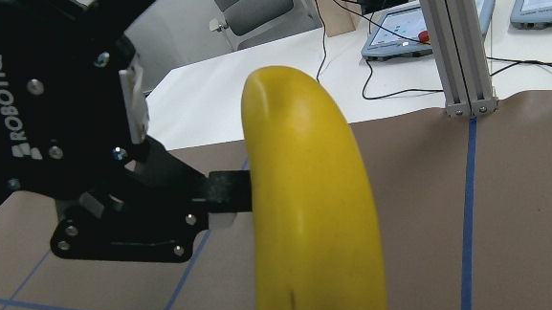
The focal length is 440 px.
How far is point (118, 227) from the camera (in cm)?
19.4
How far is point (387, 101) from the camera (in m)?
0.971
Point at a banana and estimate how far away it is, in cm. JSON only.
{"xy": [320, 270], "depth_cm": 13.2}
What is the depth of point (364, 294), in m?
0.136
